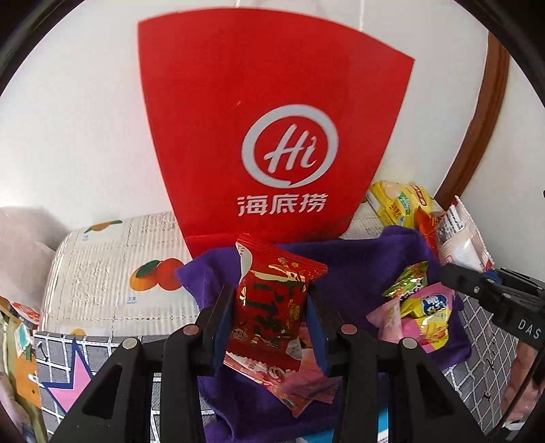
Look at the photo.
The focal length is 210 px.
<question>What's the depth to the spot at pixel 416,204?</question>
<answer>0.32 m</answer>
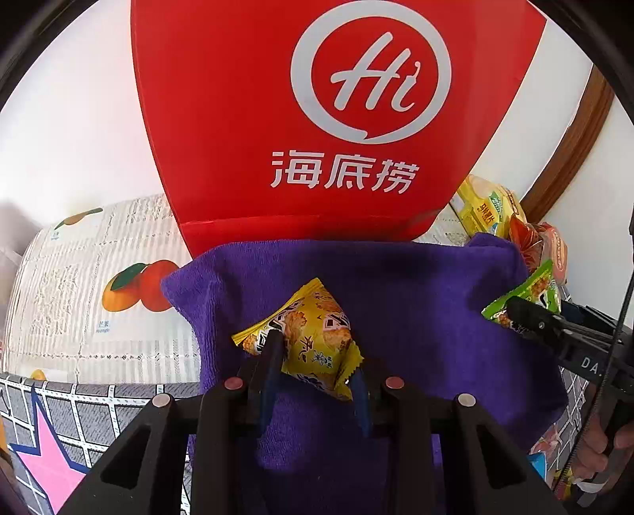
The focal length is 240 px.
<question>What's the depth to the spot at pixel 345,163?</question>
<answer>0.13 m</answer>
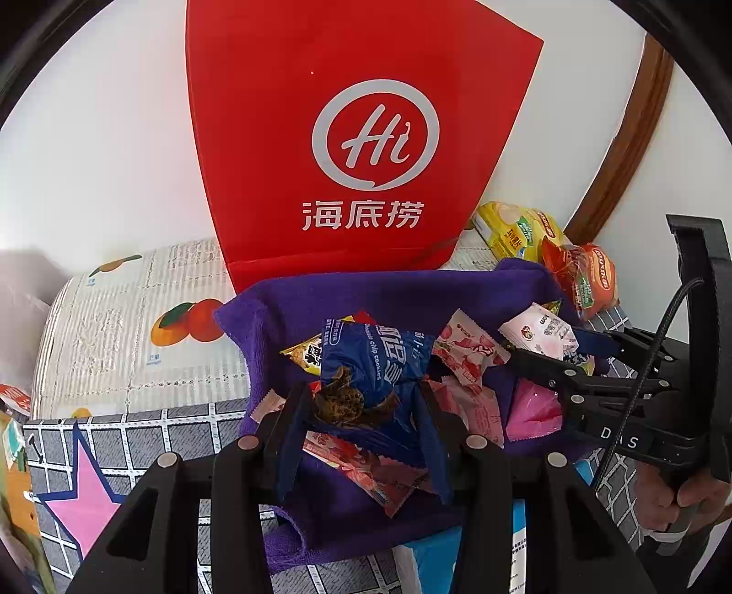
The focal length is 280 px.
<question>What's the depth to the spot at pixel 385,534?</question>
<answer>0.13 m</answer>
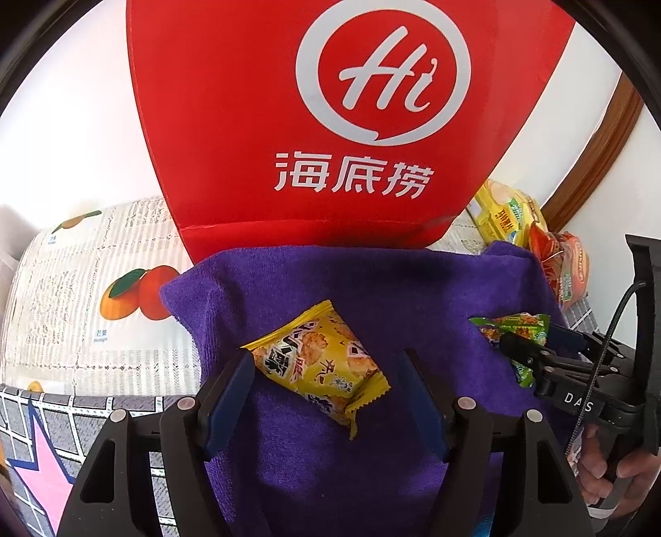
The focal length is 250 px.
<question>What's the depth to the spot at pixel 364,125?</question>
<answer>0.10 m</answer>
